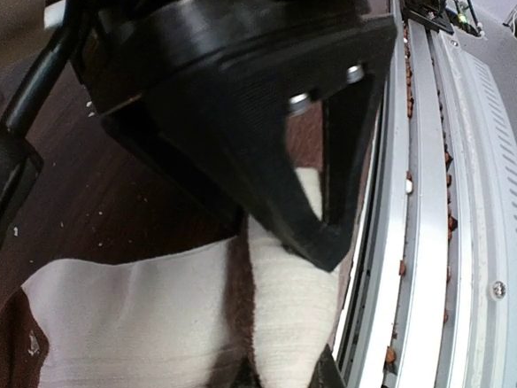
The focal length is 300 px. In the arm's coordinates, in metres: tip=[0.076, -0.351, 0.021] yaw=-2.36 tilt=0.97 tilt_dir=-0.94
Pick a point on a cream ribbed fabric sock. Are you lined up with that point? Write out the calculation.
Cream ribbed fabric sock: at (295, 292)
Going straight down, the gripper lands at: (287, 355)
Offset right in the picture: about -0.003 m
Offset up in the picture: about 0.017 m
Picture right, in the arm's axes = (cos(yaw), sin(yaw)) = (cos(-2.36), sin(-2.36)) = (-0.710, -0.704)
Picture up, in the arm's axes = (-sin(yaw), cos(yaw)) = (0.704, -0.710)
Move = offset right * picture right + offset up * picture up = -0.003 * (-0.710, -0.704) + 0.017 * (0.704, -0.710) = (0.014, -0.010) m
Target = tip + move = (0.076, -0.351) + (0.014, -0.010) = (0.090, -0.361) m
Length of the move = sqrt(0.014^2 + (-0.010)^2) = 0.017 m
Lined up (within 0.02 m)? 0.017 < 0.02, so yes
